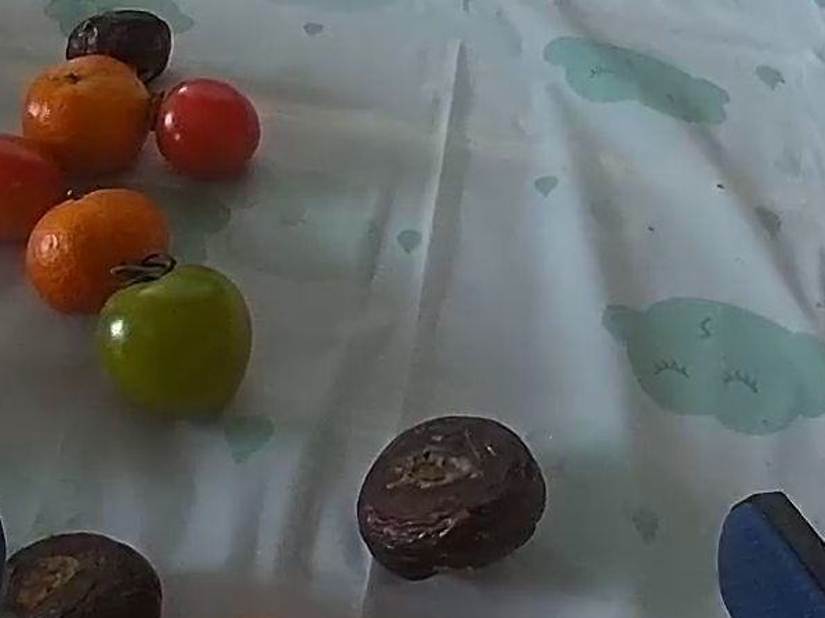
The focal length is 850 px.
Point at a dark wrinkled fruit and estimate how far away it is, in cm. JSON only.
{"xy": [458, 486], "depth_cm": 16.8}
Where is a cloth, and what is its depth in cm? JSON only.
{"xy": [734, 156], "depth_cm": 27.8}
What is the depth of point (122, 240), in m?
0.205
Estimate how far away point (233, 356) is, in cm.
19.4
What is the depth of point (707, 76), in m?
0.308
